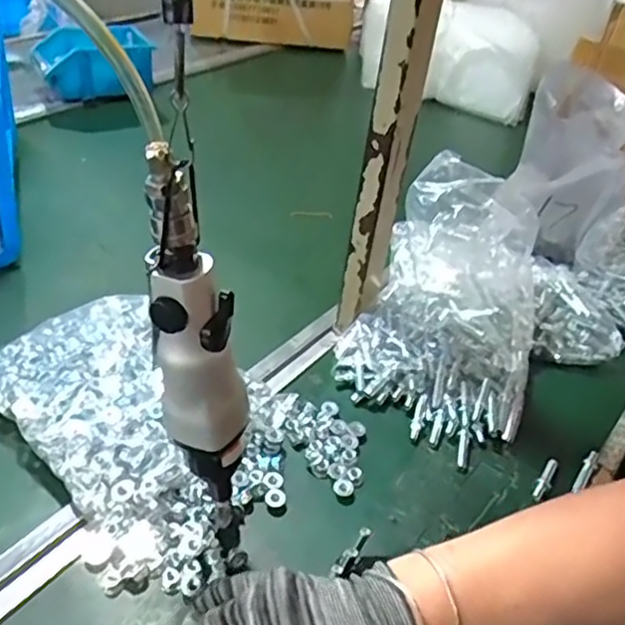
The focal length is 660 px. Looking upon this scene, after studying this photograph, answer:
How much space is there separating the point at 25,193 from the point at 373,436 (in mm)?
577

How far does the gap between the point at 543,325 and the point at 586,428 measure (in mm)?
119

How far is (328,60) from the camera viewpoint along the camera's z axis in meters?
1.447

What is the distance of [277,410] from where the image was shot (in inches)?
23.38

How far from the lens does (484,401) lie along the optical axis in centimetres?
62.2

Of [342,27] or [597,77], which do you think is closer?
[597,77]

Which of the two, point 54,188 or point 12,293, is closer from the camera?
point 12,293

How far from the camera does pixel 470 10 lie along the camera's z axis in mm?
1205

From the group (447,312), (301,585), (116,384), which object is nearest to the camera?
(301,585)

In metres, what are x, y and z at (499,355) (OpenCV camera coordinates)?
(0.185, 0.043, 0.652)

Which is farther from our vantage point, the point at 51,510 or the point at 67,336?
the point at 67,336

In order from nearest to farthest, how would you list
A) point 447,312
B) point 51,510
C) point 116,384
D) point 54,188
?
point 51,510
point 116,384
point 447,312
point 54,188

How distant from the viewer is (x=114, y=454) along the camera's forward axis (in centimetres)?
51.2

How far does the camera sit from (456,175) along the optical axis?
2.227 ft

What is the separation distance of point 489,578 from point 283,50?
1.263 m

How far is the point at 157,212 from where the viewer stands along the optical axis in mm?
342

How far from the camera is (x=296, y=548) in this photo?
518 mm

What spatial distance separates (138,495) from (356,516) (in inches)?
6.93

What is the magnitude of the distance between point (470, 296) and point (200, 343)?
40.4 centimetres

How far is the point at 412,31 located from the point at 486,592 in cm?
39.5

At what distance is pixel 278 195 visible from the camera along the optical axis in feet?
3.161

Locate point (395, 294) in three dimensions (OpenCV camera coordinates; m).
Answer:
(0.087, -0.019, 0.688)

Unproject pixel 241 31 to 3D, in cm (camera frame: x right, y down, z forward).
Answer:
(-15.3, -60.3, 140.8)
